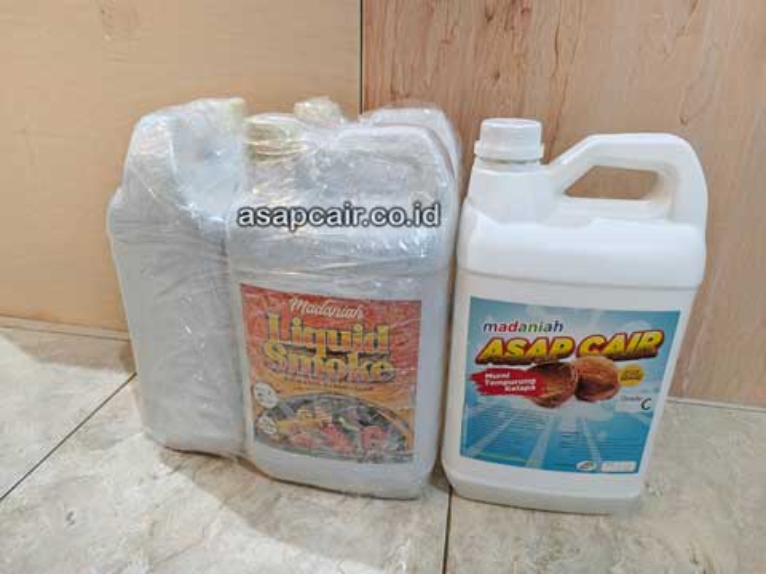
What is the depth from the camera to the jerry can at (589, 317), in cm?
42.3
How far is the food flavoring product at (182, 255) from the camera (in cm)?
53.0
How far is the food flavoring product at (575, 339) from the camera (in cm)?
42.3
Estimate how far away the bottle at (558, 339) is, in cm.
42.3
